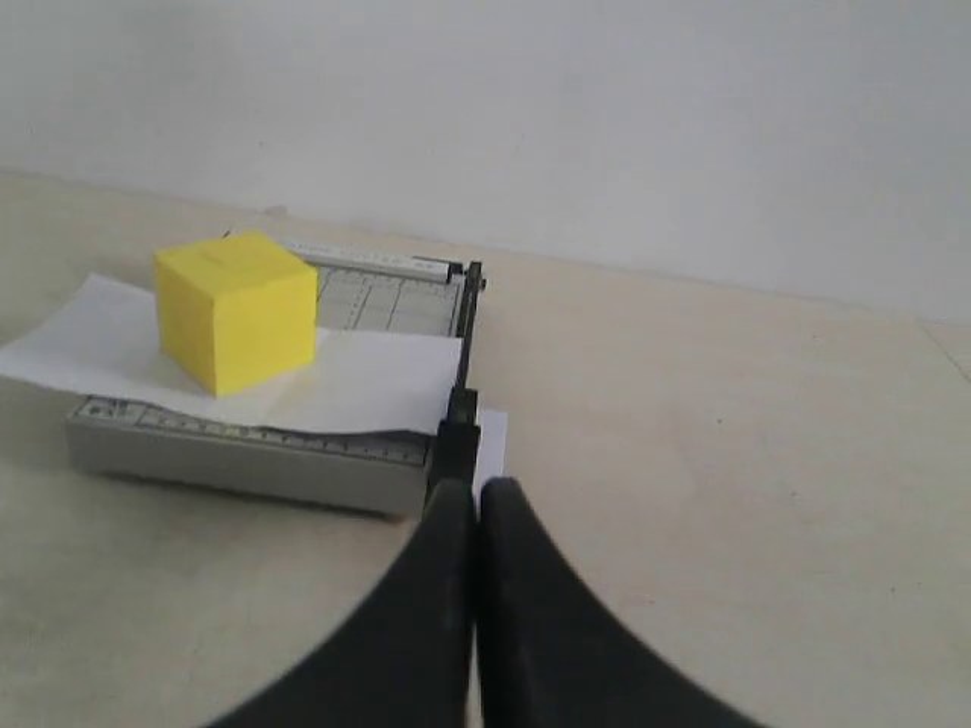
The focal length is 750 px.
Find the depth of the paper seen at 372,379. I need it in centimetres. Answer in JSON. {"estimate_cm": 42.9}
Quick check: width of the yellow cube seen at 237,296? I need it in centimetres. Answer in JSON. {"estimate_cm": 8.8}
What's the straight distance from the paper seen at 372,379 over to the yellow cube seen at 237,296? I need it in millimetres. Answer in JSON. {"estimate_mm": 91}
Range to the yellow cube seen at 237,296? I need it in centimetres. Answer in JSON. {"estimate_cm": 38.0}
